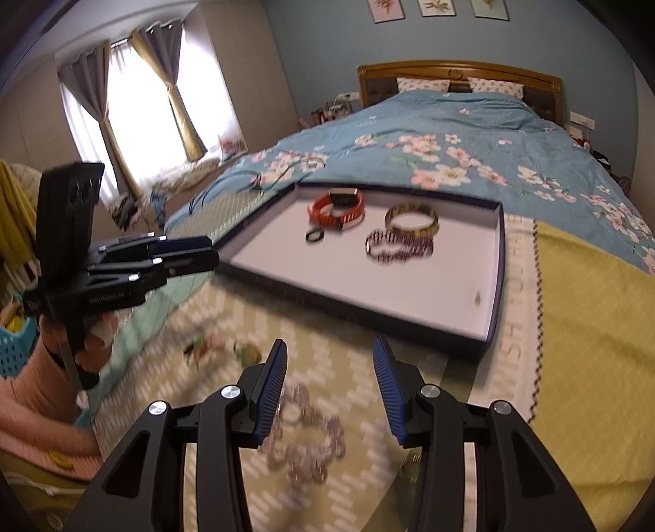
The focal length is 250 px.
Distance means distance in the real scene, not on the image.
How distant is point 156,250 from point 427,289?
0.24 m

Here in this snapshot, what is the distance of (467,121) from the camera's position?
94.4 centimetres

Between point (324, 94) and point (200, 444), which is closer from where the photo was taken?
point (200, 444)

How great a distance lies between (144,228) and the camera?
1.62 m

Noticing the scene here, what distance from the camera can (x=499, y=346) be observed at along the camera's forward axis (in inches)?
5.88

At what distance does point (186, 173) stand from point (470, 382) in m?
2.40

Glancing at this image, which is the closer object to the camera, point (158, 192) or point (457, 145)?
point (457, 145)

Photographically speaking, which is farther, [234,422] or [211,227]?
[211,227]

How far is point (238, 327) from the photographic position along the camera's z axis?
0.722ft

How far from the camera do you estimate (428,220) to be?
0.886 ft

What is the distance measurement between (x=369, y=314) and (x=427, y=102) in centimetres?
184.9

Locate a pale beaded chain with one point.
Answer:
(307, 442)

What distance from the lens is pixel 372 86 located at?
1.75 metres

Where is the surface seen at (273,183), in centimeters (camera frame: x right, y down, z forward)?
(-18.5, -33.1, 77.2)

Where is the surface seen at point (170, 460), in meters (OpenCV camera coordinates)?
(-0.047, 0.052, 0.049)

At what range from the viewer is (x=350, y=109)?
211.2 cm

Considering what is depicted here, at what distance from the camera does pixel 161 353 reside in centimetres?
21.4

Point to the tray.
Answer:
[498, 287]

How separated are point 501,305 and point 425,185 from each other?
36.1 cm
